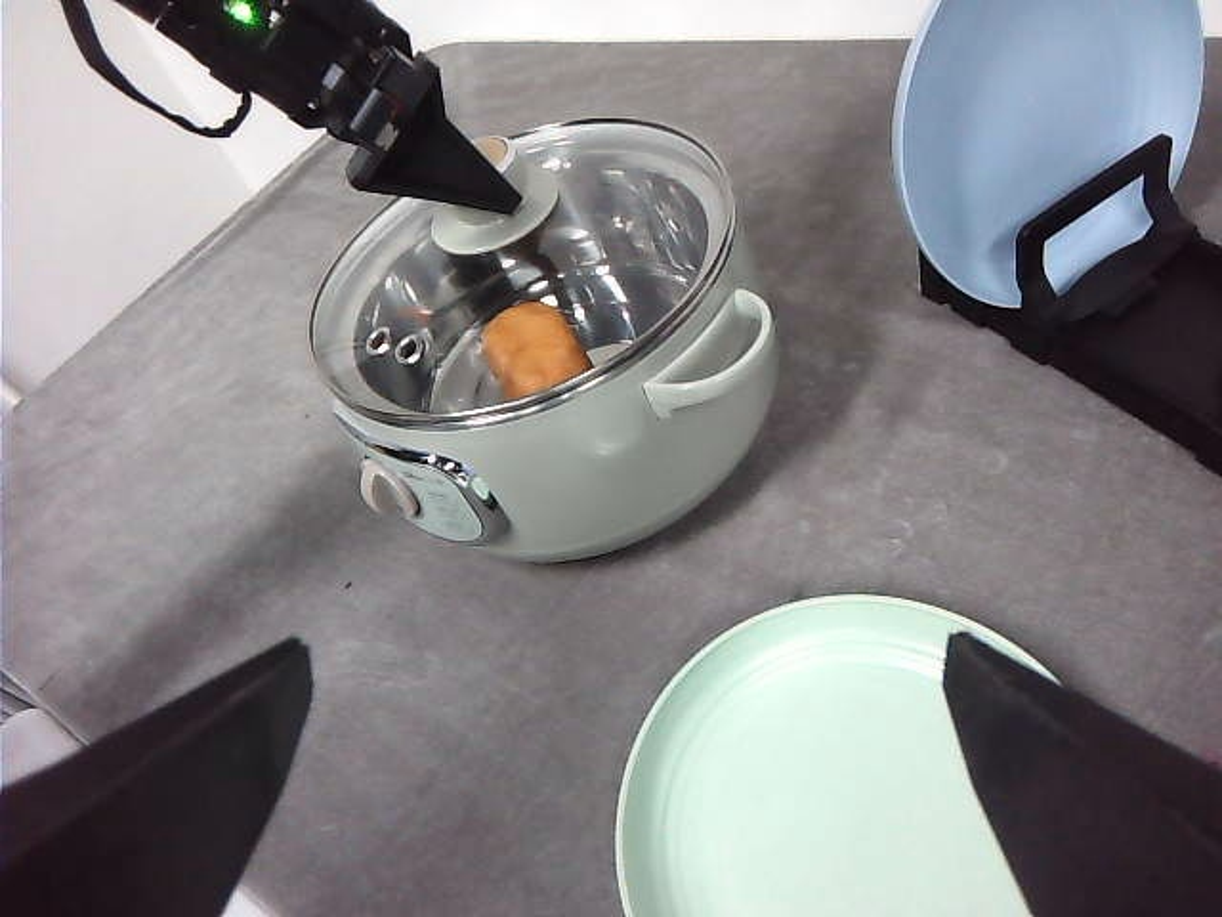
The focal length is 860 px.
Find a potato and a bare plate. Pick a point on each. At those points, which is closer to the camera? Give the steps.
Potato: at (537, 346), depth ≈ 47.3 cm
Bare plate: at (841, 784), depth ≈ 37.2 cm
Compare the depths: 37.2 < 47.3
Answer: bare plate
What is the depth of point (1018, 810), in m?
0.094
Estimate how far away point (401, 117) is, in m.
0.383
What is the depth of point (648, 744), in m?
0.390
